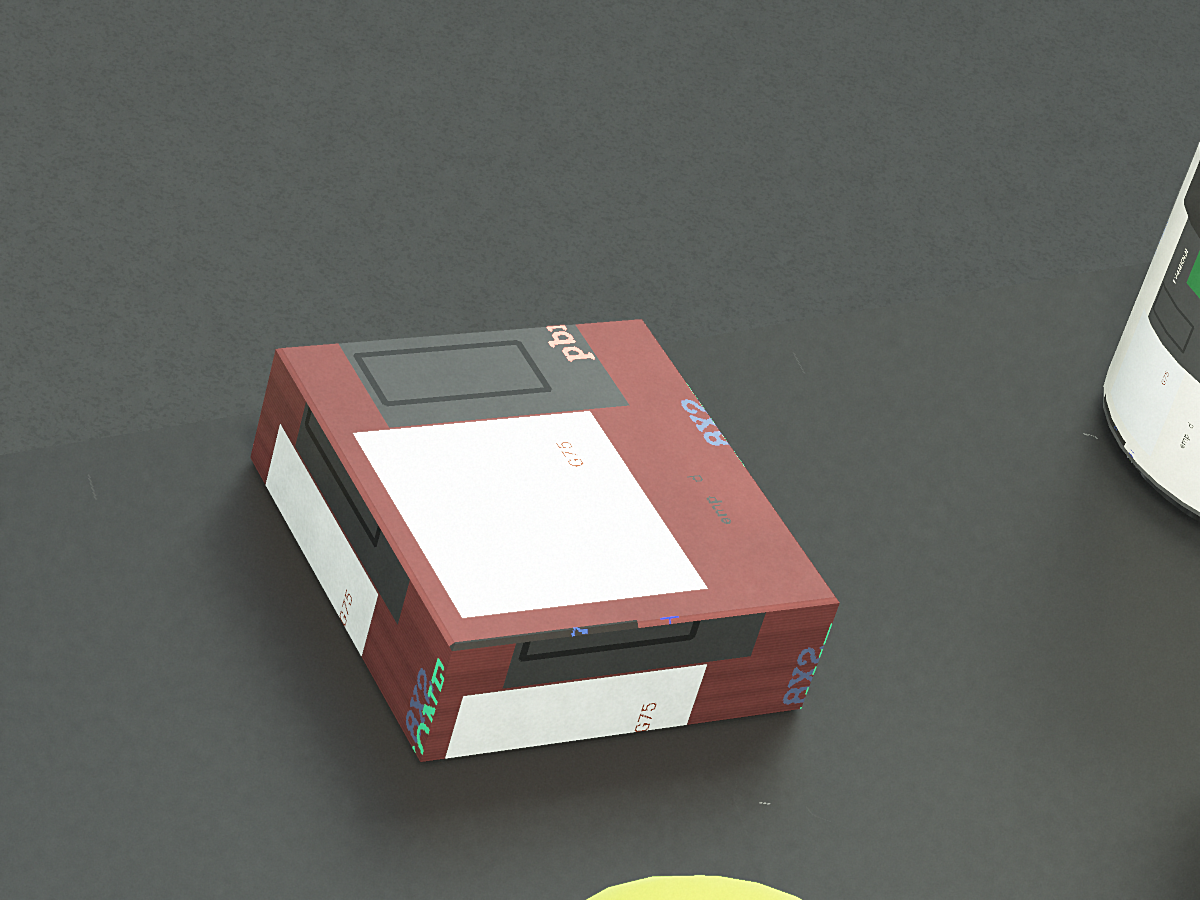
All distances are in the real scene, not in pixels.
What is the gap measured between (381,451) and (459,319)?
4.538 ft

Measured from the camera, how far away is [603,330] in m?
0.696

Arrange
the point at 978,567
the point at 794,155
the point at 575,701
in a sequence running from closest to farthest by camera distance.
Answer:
the point at 575,701 < the point at 978,567 < the point at 794,155

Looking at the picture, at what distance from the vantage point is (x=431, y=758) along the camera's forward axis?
0.629m

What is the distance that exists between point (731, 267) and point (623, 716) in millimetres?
1503

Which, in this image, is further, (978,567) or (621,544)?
(978,567)

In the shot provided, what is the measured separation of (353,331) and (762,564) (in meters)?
1.360

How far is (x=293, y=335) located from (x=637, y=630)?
4.482ft

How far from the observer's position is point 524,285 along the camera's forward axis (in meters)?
2.072

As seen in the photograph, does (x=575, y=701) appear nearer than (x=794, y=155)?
Yes

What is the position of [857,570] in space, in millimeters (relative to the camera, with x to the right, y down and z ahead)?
(49, 23, 701)

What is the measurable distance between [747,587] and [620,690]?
0.095ft

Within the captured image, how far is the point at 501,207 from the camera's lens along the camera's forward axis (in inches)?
83.81

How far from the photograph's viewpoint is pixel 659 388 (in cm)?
68.6

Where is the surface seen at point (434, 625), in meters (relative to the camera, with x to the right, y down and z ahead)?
(-0.028, 0.029, 0.619)

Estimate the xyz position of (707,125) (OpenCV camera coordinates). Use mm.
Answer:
(65, -197, 2254)

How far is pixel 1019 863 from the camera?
0.646 meters

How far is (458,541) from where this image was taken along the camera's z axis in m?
0.636

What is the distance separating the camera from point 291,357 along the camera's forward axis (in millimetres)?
666

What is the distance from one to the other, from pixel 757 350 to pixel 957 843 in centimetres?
14.1

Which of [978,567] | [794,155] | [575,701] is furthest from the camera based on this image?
[794,155]

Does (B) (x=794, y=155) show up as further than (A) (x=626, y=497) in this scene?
Yes

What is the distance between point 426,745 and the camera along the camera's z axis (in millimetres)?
626
